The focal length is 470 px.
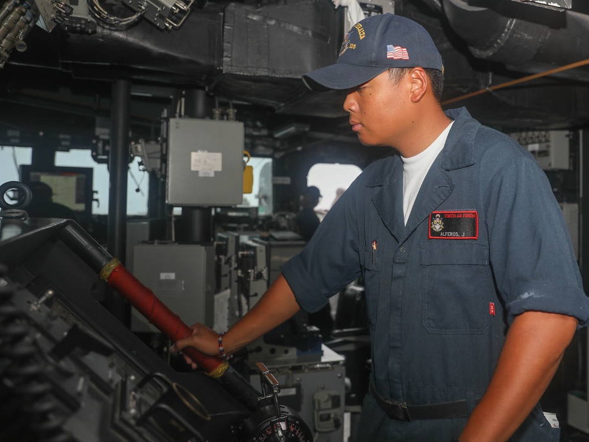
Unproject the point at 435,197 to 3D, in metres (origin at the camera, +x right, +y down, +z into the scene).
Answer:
(0.35, -0.06, 1.16)

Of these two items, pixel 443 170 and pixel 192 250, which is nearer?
pixel 443 170

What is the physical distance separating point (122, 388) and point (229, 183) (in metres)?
2.14

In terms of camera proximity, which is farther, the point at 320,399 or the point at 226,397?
the point at 320,399

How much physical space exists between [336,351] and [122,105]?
2.13 m

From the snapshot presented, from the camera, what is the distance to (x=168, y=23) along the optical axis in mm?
2224

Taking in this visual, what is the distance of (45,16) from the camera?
181 cm

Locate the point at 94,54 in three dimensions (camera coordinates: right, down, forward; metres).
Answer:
(-0.95, -0.78, 2.22)

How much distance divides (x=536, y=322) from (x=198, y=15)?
2135 mm

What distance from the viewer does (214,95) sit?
2.88 meters

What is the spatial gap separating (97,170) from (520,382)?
19.4 feet

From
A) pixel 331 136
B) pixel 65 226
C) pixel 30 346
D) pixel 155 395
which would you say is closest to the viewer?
pixel 30 346

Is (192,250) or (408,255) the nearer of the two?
(408,255)

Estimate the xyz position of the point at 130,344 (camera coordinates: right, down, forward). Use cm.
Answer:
(-38, 28, 108)

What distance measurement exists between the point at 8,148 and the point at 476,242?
595 cm

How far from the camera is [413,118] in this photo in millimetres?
1188

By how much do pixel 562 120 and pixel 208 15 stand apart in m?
2.65

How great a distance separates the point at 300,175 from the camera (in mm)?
6988

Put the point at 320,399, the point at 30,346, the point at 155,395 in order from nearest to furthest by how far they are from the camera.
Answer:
the point at 30,346 → the point at 155,395 → the point at 320,399

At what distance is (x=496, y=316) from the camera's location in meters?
1.09

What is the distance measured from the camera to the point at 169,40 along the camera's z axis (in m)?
2.28

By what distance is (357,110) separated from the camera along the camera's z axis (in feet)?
4.02

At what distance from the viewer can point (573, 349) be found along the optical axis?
384 centimetres
